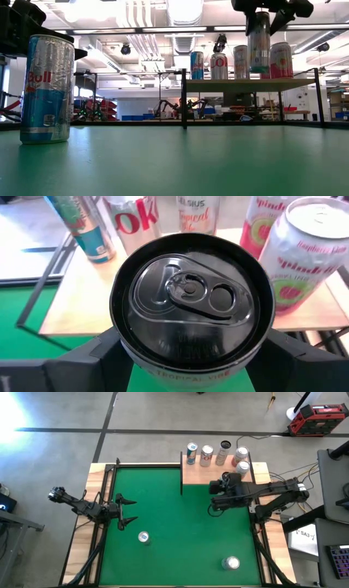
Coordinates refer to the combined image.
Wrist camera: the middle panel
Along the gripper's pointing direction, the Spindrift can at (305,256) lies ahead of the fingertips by 4.7 cm.
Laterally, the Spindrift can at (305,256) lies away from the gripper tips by 9.5 cm to the right.
